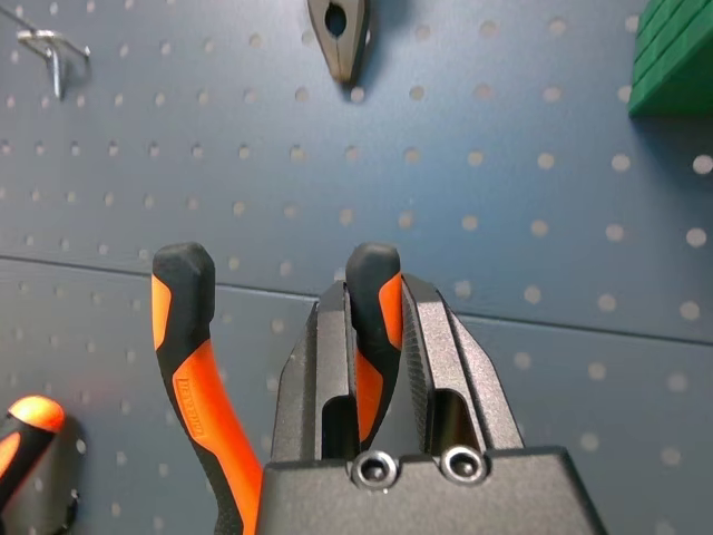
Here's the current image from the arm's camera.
pixel [101, 30] camera depth:
22 cm
range to pixel [54, 458]:
22 cm
farther target (pixel [539, 347], pixel [37, 133]):
Pixel [37, 133]
camera depth of pixel [255, 225]:
19 cm
point-to-point distance pixel [101, 30]–pixel [54, 458]:
22 cm
depth to pixel [22, 317]:
23 cm
measured depth of pixel [40, 144]:
23 cm
